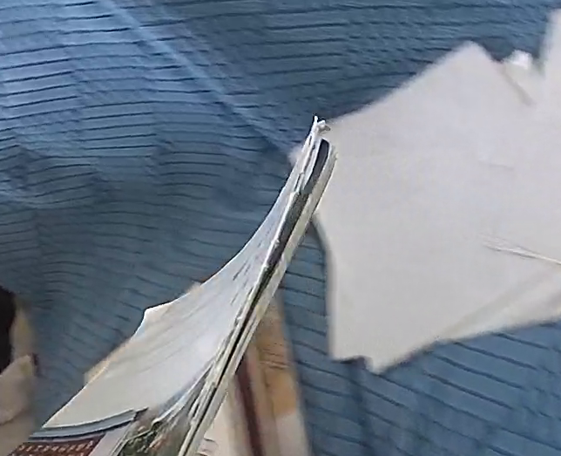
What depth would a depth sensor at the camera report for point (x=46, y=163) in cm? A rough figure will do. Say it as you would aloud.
fifty-three centimetres
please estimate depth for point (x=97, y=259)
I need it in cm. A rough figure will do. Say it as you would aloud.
sixty-one centimetres
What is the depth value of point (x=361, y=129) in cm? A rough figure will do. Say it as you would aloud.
forty-seven centimetres
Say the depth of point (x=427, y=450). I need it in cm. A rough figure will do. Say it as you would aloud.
thirty-four centimetres
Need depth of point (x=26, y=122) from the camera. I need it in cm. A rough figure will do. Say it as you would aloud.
forty-nine centimetres
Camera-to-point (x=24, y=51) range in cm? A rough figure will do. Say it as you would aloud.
forty-four centimetres
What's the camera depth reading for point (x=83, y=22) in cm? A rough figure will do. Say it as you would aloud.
forty-three centimetres
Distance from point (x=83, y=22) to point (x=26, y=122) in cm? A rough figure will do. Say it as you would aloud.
eleven centimetres
